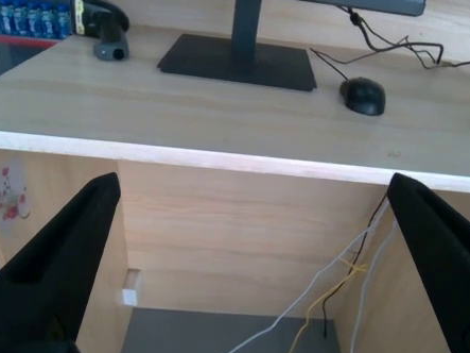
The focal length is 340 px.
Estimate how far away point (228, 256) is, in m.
1.025
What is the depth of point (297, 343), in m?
1.107
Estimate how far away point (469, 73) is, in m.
0.625
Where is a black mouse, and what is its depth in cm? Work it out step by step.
Position in the image: (363, 96)
Opposite edges: (342, 96), (384, 96)
Apparent size = 384 − 342 = 42 px
Real size ≈ 5.1 cm
Distance = focal length × real size ÷ apparent size = 340 × 5.1 ÷ 42 = 41.3 cm
